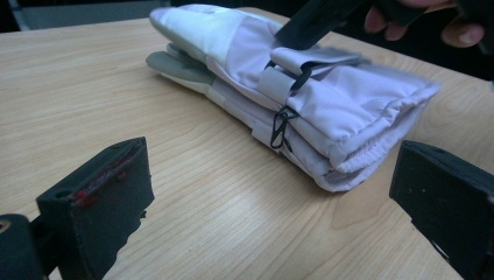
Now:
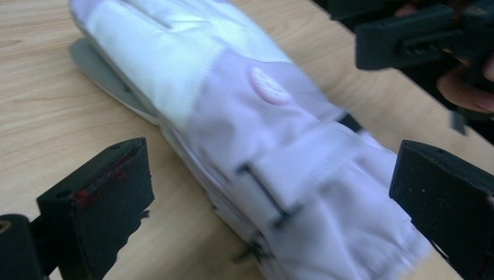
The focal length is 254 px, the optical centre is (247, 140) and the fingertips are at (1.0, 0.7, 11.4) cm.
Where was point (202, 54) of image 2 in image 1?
[234, 18]
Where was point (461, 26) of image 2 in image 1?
out of view
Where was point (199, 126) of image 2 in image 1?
[236, 55]
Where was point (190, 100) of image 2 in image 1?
[229, 42]
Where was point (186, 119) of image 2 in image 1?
[226, 52]
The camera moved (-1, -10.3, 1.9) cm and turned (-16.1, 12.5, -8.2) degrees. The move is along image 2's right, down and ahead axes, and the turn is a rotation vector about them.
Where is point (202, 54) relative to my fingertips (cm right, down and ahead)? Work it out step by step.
Same point in image 1: (234, 18)
Lens distortion: small
With the camera's turn undone = (234, 18) rotated by (16.1, -12.5, 8.2) degrees = (196, -98)
Disparity in y = -98 - 54 = -152 px
Pixels from centre = -98 - 140 = -238 px
Depth = (focal length × move down - pixels from centre × move ahead) / disparity = (254 × (-10.3) - (-238) × 1.9) / (-152) = (-2616.2 - (-452.2)) / (-152) = -2164 / (-152) = 14.2 cm
Right of the camera = (x - centre x) × depth / focal length = (202 - 247) × 14.2 / 254 = -2.5 cm
Down from the camera = (y - centre y) × depth / focal length = (54 - 140) × 14.2 / 254 = -4.8 cm
From the fingertips = (right, down, depth) - fingertips = (-2.5, -4.8, 14.2) - (1.0, 0.7, 11.4) = (-3.5, -5.5, 2.8) cm
Between the fingers? no
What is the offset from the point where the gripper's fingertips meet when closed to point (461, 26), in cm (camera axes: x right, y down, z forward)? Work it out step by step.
Same point in image 1: out of view, so can't triangulate
Depth by eye ≈ 11.8 cm
Right of the camera ≈ 10.1 cm
Down from the camera ≈ -5.4 cm
From the fingertips = (right, down, depth) - fingertips = (10.1, -5.4, 11.8) - (1.0, 0.7, 11.4) = (9.1, -6.1, 0.4) cm
Between the fingers? no
